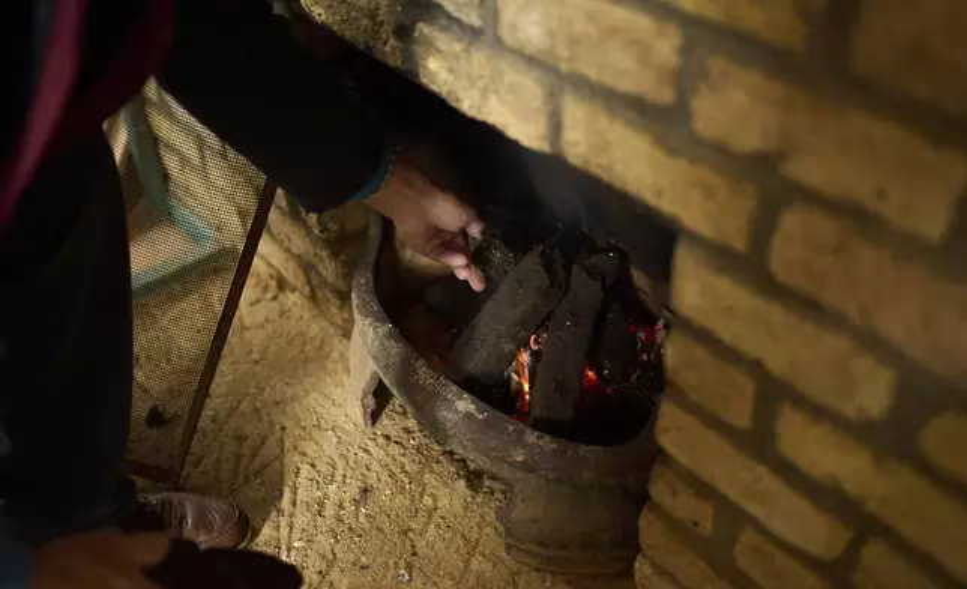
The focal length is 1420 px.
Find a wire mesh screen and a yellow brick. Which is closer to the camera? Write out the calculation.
Wire mesh screen: pixel (179, 265), depth ≈ 170.4 cm
Yellow brick: pixel (834, 148), depth ≈ 110.4 cm
Compare the depths: 110.4 < 170.4
Closer to the camera: yellow brick
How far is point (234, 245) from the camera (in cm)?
166.3
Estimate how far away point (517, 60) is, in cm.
130.3
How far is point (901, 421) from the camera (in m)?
1.179
